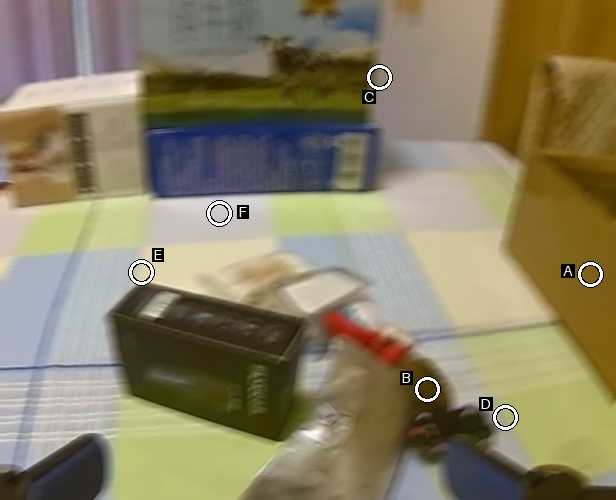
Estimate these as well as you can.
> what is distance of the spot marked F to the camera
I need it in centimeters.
59.9 cm.
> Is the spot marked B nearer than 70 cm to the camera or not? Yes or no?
Yes.
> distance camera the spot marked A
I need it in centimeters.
41.6 cm.
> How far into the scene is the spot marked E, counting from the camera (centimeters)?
49.5 cm.
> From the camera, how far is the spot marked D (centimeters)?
36.8 cm.
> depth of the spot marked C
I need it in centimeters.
135.7 cm.
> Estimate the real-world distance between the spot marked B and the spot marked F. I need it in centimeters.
34.1 cm.
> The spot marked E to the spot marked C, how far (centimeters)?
106.1 cm.
